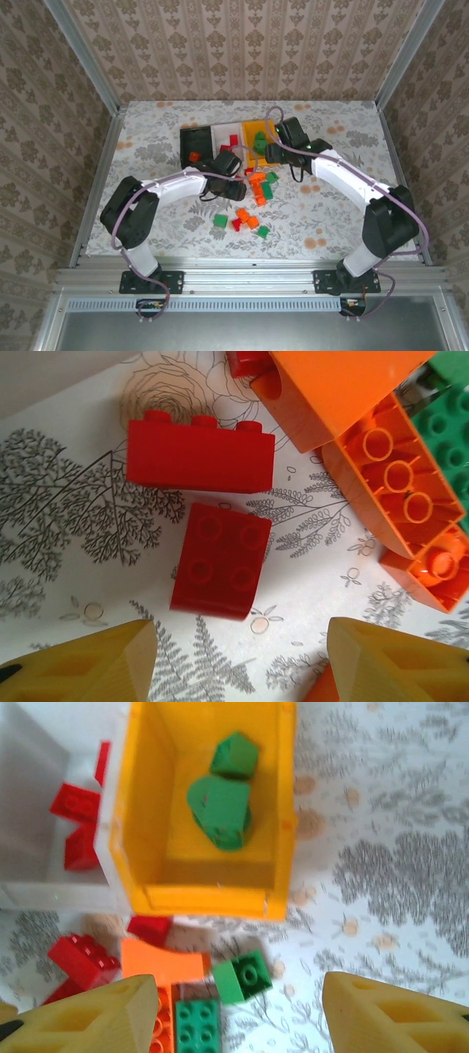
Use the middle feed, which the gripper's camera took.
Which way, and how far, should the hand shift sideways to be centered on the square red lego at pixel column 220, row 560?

Left 8 mm

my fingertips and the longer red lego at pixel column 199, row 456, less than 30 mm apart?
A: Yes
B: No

B

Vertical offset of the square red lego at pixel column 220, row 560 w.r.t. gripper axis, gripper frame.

Up 15 mm

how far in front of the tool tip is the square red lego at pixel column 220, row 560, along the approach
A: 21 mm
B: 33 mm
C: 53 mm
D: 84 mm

A

